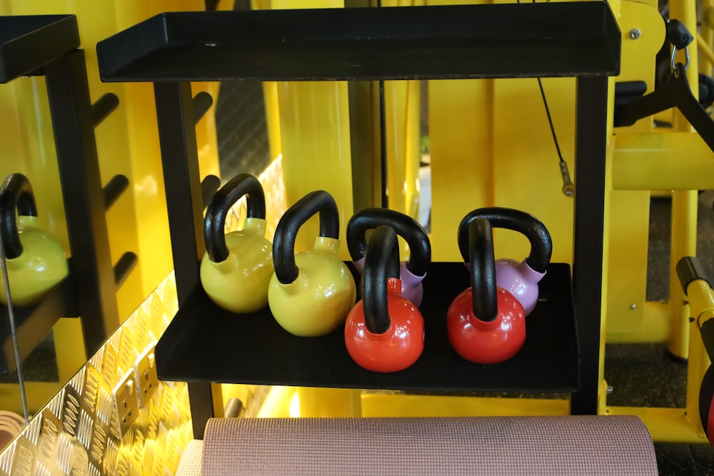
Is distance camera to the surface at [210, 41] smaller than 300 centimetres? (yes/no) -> yes
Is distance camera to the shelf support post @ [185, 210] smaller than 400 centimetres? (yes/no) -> yes
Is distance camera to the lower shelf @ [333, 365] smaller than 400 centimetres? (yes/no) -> yes
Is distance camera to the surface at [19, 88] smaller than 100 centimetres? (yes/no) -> no
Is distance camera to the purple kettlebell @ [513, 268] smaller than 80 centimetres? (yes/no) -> no
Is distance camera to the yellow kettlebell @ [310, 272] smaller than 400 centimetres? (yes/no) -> yes
